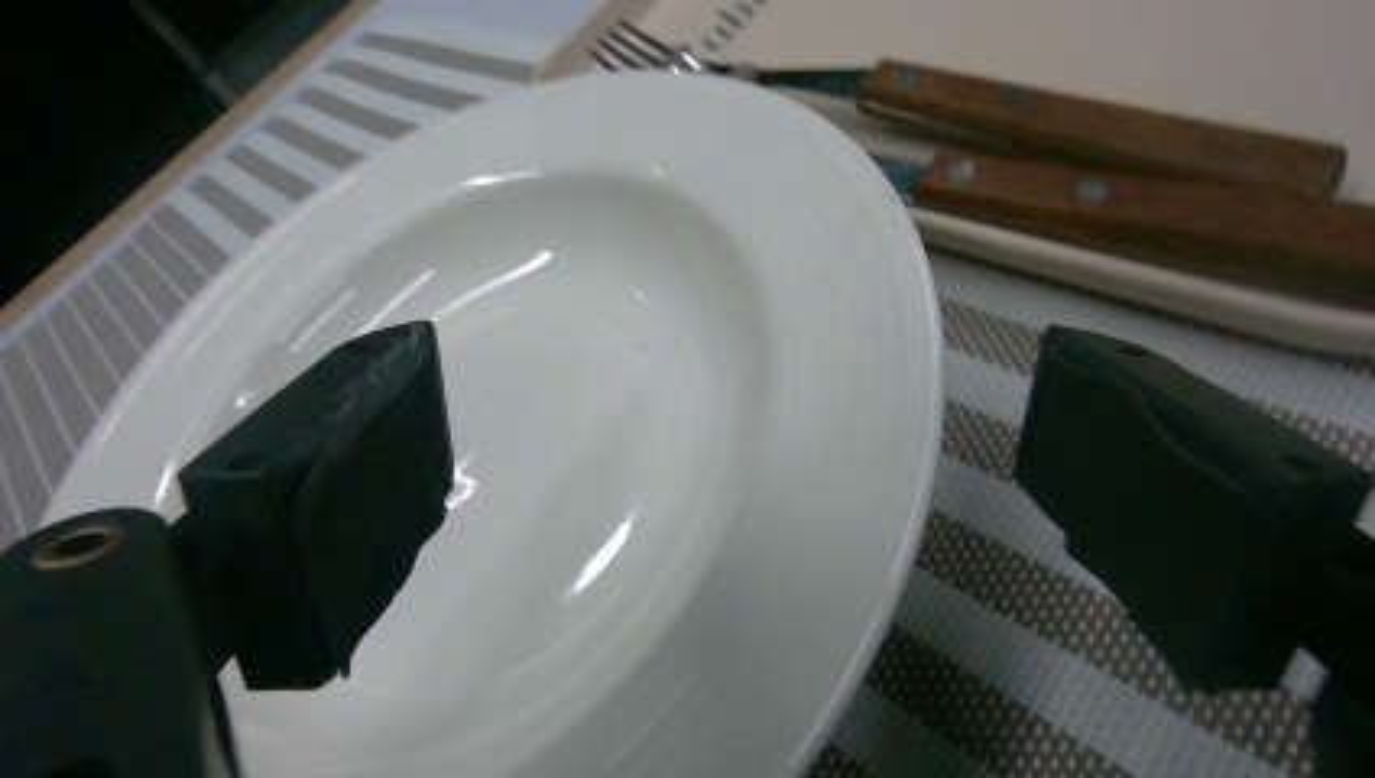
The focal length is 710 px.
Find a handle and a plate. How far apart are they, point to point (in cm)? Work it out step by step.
Handle: pixel (1094, 134), depth: about 14.7 cm
Plate: pixel (643, 235), depth: about 17.8 cm
Difference across the image: about 9.8 cm
Depth difference = 17.8 - 14.7 = 3.1 cm
Total distance = sqrt(difference across the image^2 + depth difference^2) = sqrt(9.8^2 + 3.1^2) = 10.3 cm
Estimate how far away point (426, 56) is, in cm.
33.2
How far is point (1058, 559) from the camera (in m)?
0.120
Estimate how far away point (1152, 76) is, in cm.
16.6
